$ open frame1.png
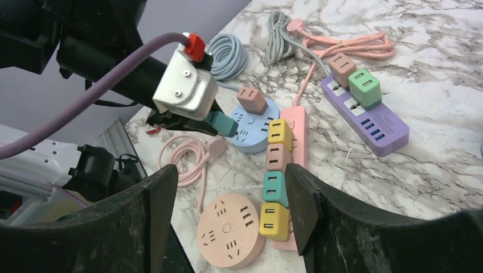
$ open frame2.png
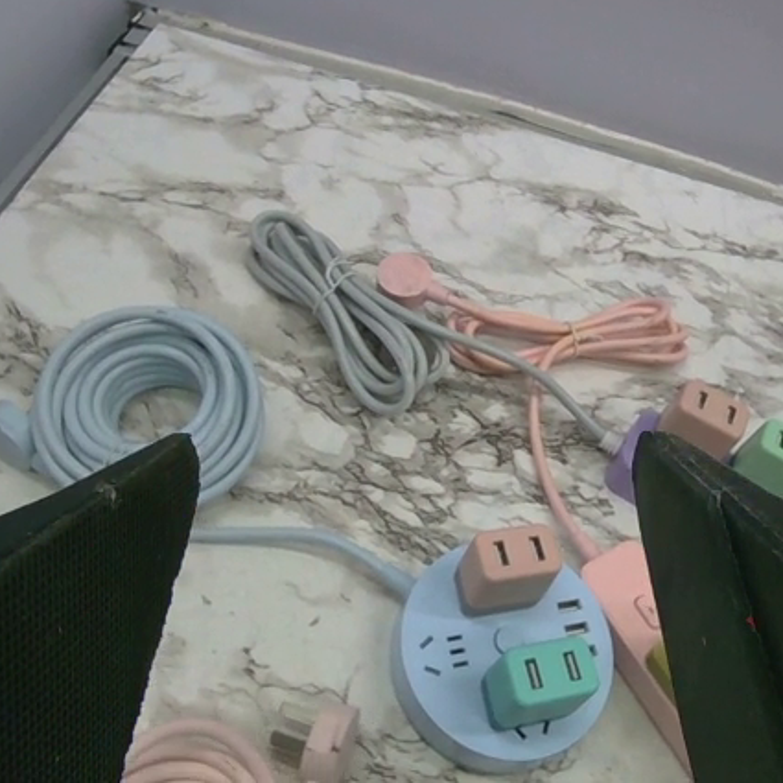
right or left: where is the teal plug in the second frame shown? right
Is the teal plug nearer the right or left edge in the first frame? right
